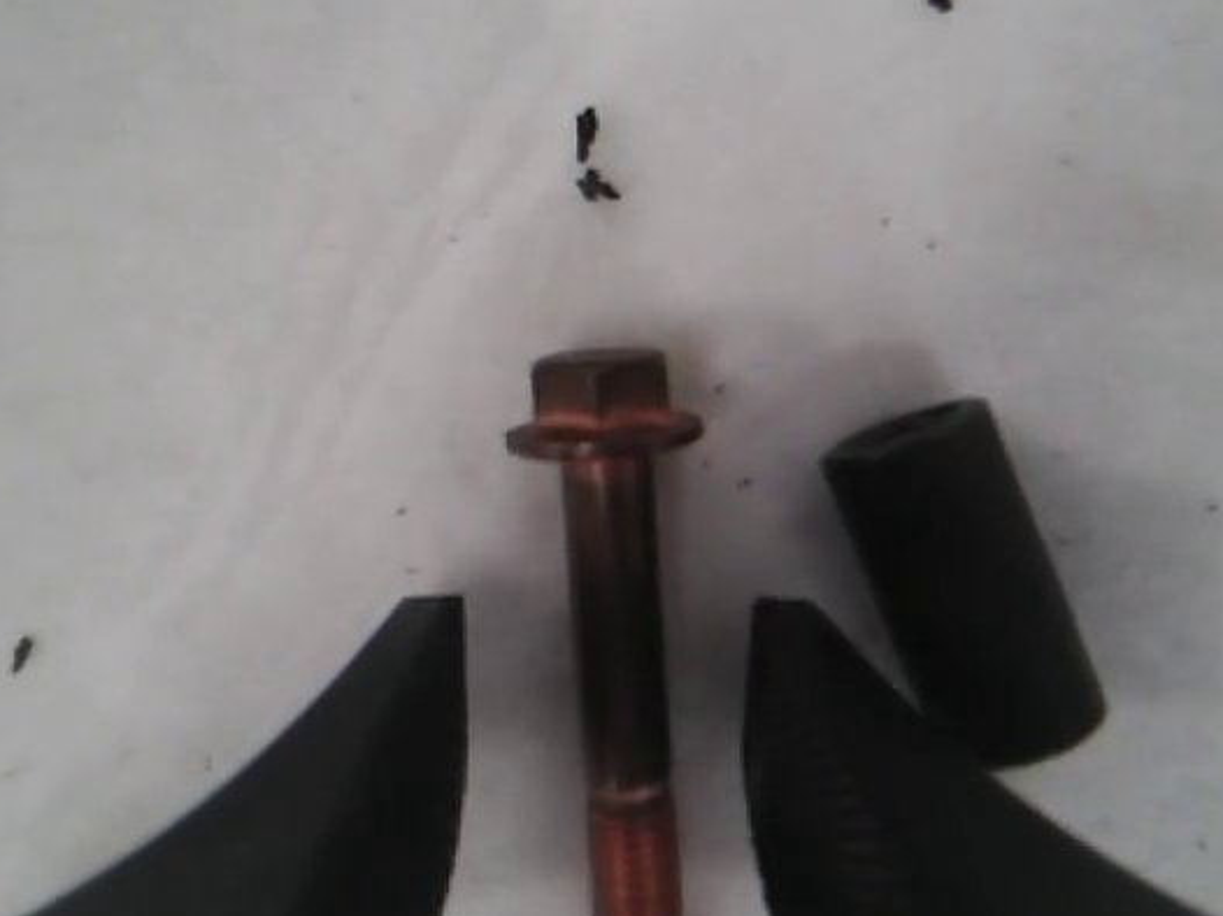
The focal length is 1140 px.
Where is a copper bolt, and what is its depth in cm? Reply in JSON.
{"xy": [614, 635], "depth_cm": 11.5}
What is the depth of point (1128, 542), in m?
0.127
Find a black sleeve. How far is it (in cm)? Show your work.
Pixel: (966, 575)
Edge pixels: (897, 418), (1036, 760)
Apparent size = √((1036 − 897)² + (760 − 418)²) = 369 px
Actual size ≈ 3.6 cm
Distance from the camera = focal length × actual size / apparent size = 1140 × 3.6 / 369 = 11.1 cm
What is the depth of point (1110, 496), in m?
0.127
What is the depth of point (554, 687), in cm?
12.9
